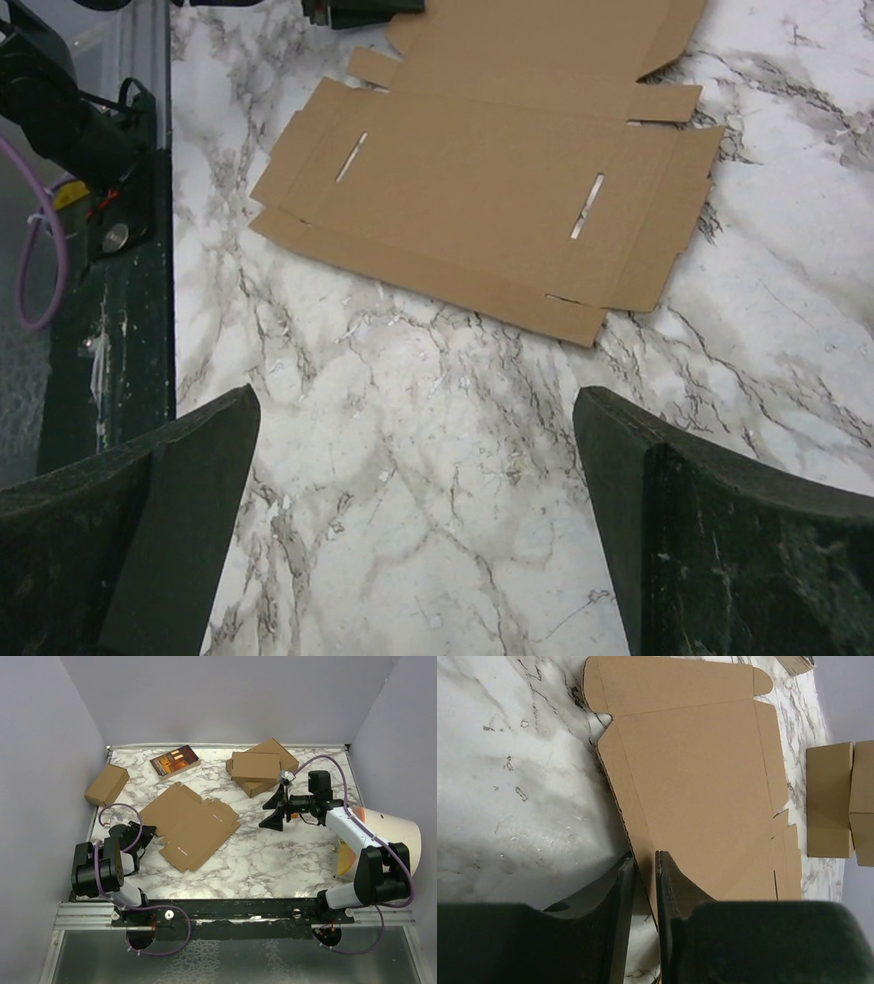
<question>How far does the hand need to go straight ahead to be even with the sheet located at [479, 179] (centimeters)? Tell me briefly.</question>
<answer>About 23.9 cm along the axis.</answer>
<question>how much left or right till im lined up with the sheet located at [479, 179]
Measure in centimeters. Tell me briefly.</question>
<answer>For the sheet located at [479, 179]: 3.9 cm right.</answer>
